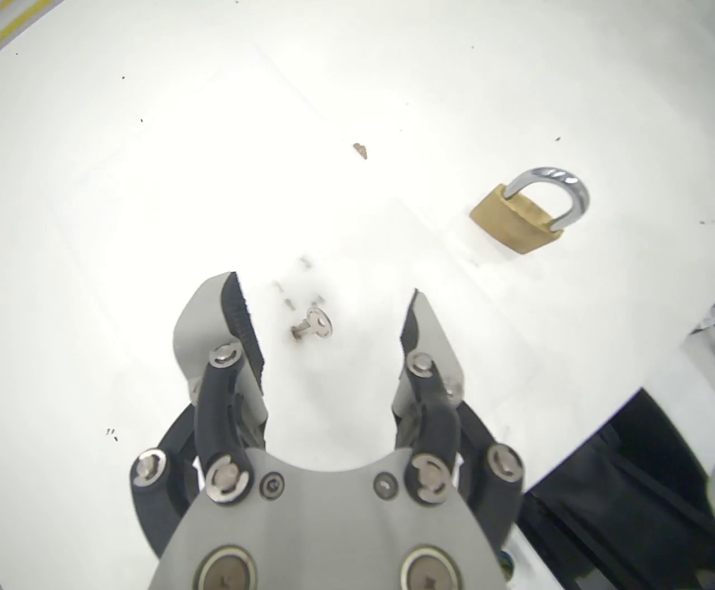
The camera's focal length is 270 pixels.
**Question:** Which is farther away in this picture, the brass padlock at (x=528, y=212) or the white tabletop at (x=168, y=167)?
**Answer:** white tabletop

**Question:** From where this photo was taken, how far away is the point at (x=490, y=43) in inches? Digits only.
**Answer:** 7.9

**Question:** camera to the small silver key at (x=313, y=324) distance pls
Report lengths in inches. Digits only.
**Answer:** 6.8

**Question:** For this image, determine the depth of the point at (x=357, y=301). Report lengths in inches. Digits only.
**Answer:** 6.9

**Question:** The point at (x=265, y=107) is how far from the camera in inches? Digits only.
**Answer:** 7.7

**Question:** Range to the point at (x=489, y=111) in inches? Digits only.
**Answer:** 7.6

